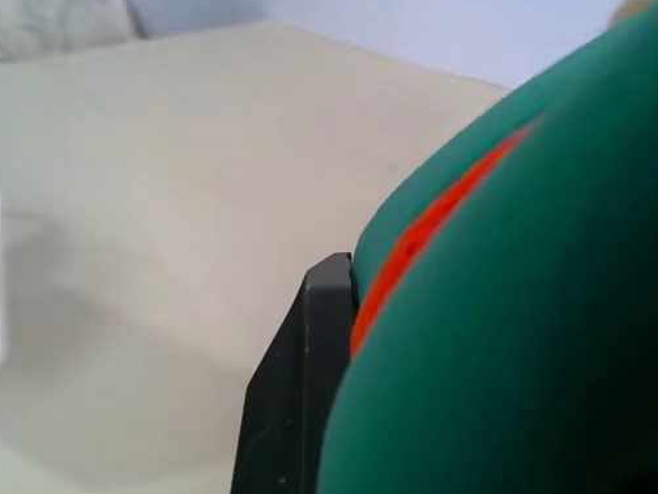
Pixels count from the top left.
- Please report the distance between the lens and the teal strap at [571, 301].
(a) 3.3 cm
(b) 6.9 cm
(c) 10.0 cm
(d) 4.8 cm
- d
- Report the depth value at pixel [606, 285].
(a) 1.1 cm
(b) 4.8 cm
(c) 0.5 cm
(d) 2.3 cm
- b
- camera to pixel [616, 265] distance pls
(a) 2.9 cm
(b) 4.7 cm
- b
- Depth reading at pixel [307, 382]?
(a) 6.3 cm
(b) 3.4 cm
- a
